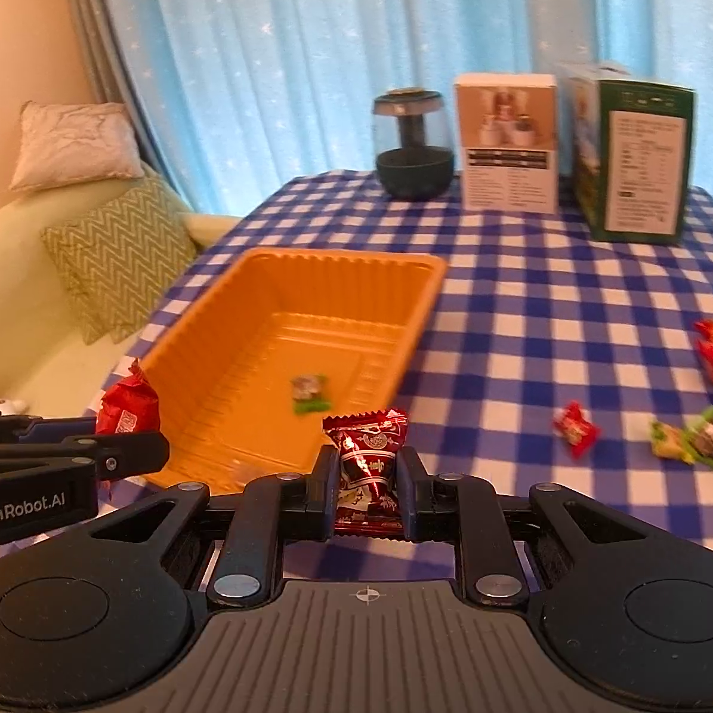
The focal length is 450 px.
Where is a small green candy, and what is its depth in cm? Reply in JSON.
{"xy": [309, 394], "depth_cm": 35.6}
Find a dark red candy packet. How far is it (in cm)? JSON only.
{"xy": [369, 463], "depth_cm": 13.7}
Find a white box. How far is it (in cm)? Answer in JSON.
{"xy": [509, 147], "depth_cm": 52.7}
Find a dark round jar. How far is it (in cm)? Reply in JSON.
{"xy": [414, 147], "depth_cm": 63.4}
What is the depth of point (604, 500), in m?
0.256
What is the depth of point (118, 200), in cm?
111.6
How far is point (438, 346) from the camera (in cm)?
39.7
